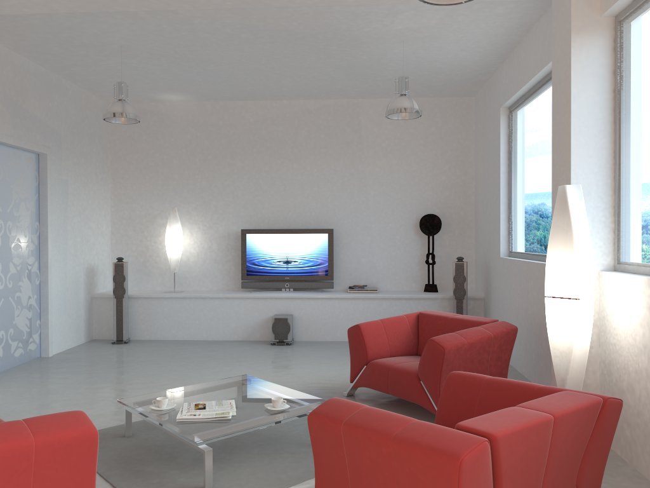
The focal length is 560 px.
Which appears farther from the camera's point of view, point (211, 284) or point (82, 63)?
point (211, 284)

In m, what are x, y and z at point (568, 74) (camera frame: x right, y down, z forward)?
(1.76, -1.23, 4.06)

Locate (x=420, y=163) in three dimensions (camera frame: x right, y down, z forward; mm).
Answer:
(1416, -1190, 8344)

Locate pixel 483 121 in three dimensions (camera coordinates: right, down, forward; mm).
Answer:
(2171, -1675, 7715)

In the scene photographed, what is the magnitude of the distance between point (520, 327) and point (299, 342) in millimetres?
3062

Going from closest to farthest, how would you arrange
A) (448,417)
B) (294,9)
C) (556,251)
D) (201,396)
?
(448,417)
(556,251)
(201,396)
(294,9)

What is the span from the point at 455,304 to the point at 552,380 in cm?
303

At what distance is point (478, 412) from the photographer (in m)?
2.94

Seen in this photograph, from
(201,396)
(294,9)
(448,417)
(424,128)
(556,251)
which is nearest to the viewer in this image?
(448,417)

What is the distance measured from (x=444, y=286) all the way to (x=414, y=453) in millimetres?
6437

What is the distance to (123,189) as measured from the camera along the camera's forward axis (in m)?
8.61

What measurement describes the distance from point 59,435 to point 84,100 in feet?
21.4

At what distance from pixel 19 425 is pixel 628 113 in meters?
4.01

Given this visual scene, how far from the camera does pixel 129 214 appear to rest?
8.61 m

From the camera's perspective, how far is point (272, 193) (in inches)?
334

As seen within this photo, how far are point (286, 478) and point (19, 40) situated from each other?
5.21m

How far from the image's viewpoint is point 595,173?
4.01m

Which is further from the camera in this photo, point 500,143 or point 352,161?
point 352,161

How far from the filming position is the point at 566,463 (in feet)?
7.81

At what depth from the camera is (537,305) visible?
539 centimetres

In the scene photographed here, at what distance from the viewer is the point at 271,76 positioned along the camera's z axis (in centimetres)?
719

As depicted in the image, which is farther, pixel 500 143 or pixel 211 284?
pixel 211 284

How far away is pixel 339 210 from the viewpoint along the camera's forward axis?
842 cm
